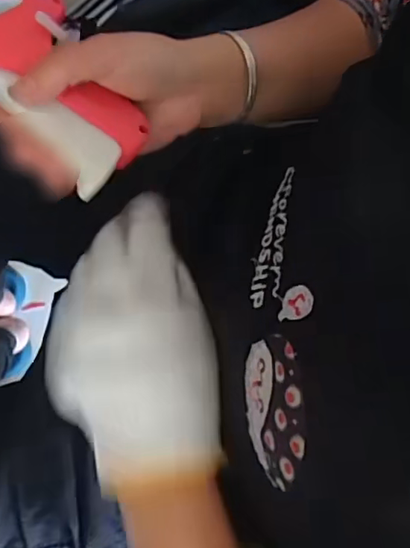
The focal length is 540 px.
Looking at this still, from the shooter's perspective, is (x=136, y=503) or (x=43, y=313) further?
(x=43, y=313)

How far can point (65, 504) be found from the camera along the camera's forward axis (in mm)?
452

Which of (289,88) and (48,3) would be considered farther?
(289,88)

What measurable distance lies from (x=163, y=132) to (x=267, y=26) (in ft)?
0.37

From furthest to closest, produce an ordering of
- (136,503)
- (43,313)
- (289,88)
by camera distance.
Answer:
1. (43,313)
2. (289,88)
3. (136,503)

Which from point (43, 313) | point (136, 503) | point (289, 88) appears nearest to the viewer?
point (136, 503)

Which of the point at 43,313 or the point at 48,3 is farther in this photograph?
the point at 43,313

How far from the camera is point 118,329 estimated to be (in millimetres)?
282

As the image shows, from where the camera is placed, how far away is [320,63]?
0.34 m

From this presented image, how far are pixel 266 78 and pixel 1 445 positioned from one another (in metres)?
0.35

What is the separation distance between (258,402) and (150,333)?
6.4 cm

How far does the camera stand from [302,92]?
34.9 centimetres

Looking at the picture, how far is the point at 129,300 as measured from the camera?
28.3cm

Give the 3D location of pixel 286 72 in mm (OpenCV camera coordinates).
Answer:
(53, -132, 338)

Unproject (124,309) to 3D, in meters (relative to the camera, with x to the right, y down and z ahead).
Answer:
(-0.041, 0.016, 0.282)

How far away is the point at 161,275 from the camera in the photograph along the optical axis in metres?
0.29

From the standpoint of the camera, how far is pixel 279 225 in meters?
0.27

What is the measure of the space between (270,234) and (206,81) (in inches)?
4.25

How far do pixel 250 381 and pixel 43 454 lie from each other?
265 mm

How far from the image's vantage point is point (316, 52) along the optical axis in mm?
344

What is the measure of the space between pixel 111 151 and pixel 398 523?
0.21 m

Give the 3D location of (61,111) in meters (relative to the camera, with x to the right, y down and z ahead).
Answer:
(-0.076, -0.087, 0.278)

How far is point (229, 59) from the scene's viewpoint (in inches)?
12.59
